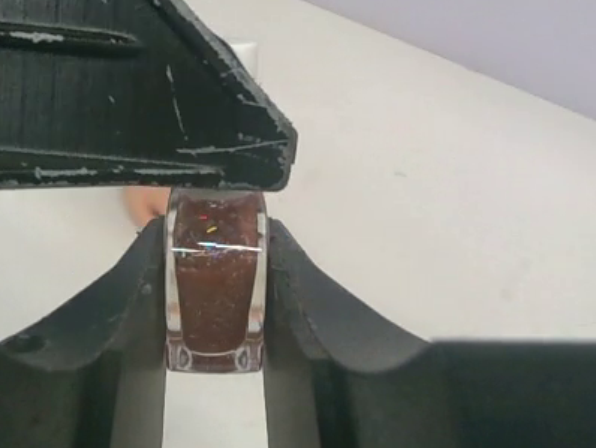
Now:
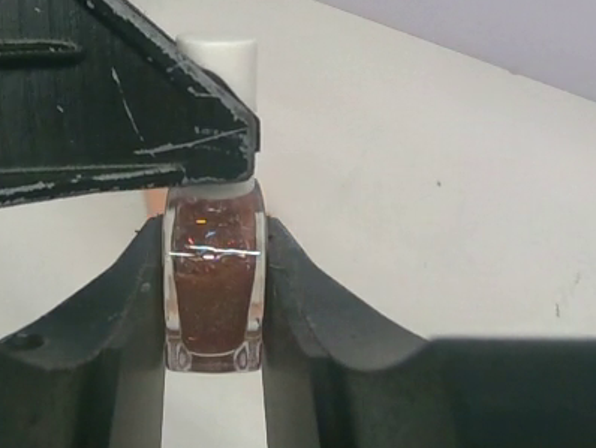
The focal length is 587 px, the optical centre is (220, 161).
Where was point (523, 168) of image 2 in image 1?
[479, 161]
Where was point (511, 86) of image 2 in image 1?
[470, 83]
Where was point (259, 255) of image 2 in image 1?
moved
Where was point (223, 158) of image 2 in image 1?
moved
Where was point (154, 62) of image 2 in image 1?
moved
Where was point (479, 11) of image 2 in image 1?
[443, 11]
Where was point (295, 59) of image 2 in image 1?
[267, 51]
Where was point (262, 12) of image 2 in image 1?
[235, 4]
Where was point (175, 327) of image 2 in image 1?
moved
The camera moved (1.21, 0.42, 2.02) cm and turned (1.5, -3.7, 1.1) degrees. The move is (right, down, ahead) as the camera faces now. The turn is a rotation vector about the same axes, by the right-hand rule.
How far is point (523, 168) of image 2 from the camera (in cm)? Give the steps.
Match in image 1: (479, 161)
Lens distortion: small
With the camera's turn undone = (479, 161) rotated by (-1.5, 3.7, -1.1) degrees = (526, 171)
Parallax in x = 526 − 523 = 3 px, too small to triangulate
Depth ≈ 60.5 cm
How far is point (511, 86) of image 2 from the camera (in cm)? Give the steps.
Match in image 1: (470, 83)
Lens distortion: small
With the camera's turn undone = (470, 83) rotated by (-1.5, 3.7, -1.1) degrees = (514, 91)
Parallax in y = 91 − 86 = 5 px, too small to triangulate
Depth ≈ 67.8 cm
